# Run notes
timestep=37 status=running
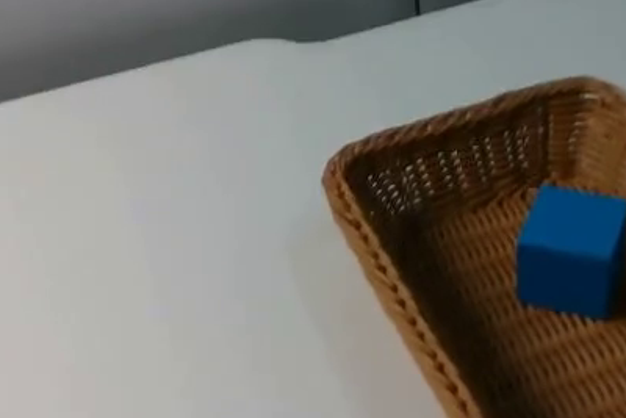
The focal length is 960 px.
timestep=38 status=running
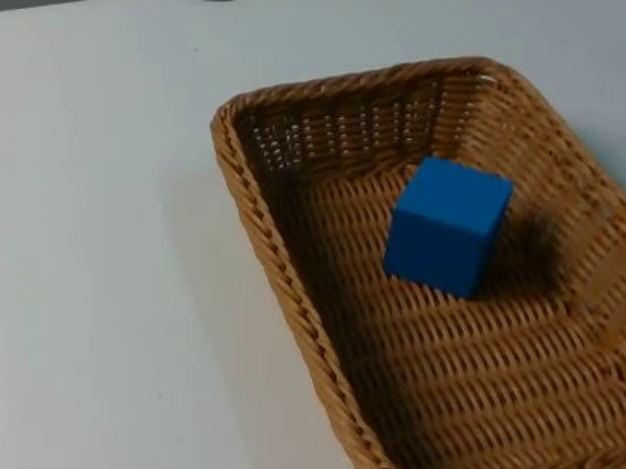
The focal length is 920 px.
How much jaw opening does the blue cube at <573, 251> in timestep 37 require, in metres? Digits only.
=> 0.055
